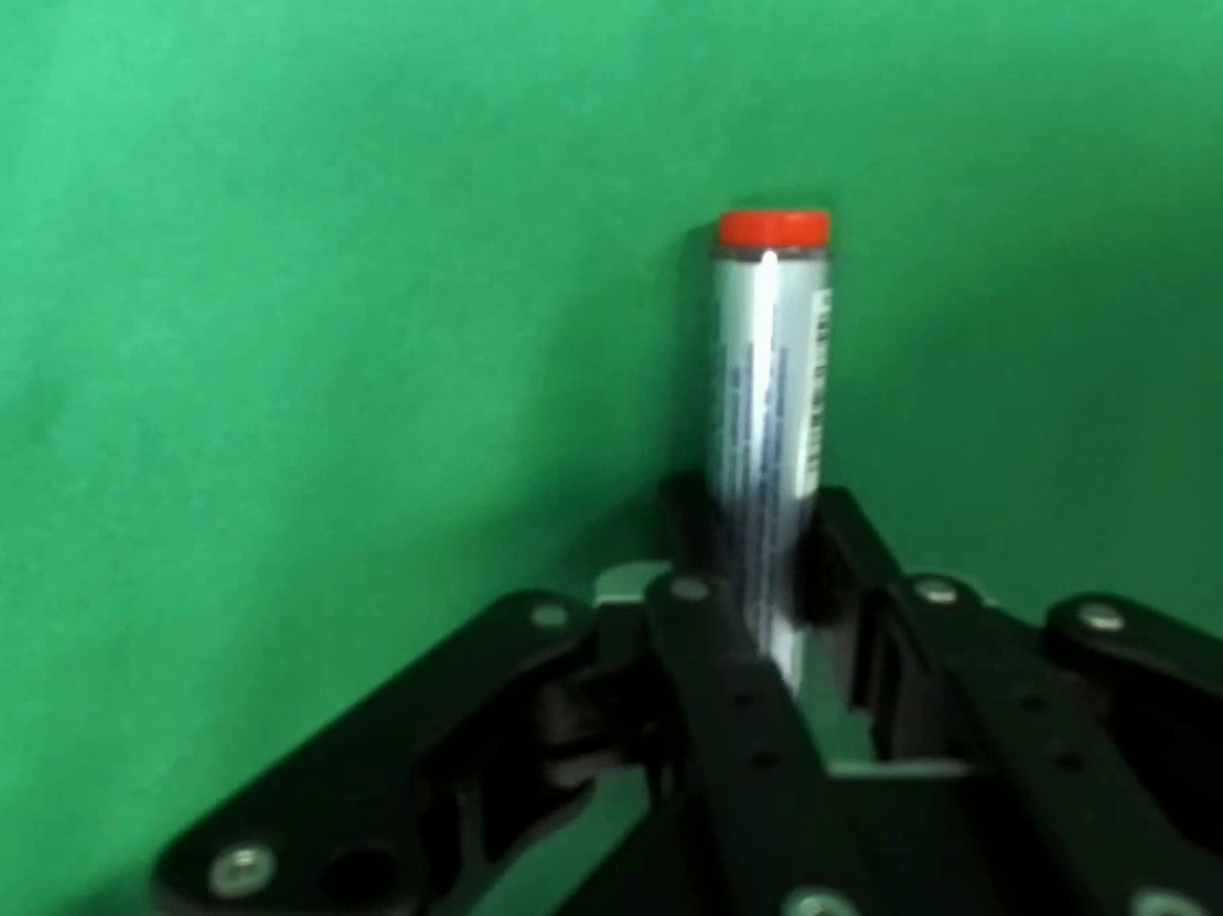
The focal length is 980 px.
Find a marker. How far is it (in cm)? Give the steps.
Position in the image: (769, 380)
Opposite edges: (709, 447), (820, 451)
Span in pixels = √((820 - 709)² + (451 - 447)²) = 111 px
Actual span ≈ 1.7 cm
Depth = focal length · actual span / span in pixels = 980 · 1.7 / 111 = 15.0 cm
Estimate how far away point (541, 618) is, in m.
0.119
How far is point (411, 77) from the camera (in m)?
0.150
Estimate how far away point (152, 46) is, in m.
0.144
